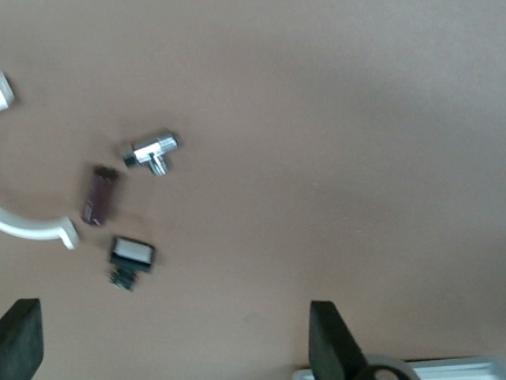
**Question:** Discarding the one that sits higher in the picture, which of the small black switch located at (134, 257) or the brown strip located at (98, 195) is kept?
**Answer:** the small black switch

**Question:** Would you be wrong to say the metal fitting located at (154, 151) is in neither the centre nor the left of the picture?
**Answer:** yes

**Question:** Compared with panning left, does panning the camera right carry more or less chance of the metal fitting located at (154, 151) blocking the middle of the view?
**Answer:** less

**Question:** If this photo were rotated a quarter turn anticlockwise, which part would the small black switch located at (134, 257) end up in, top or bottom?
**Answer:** bottom

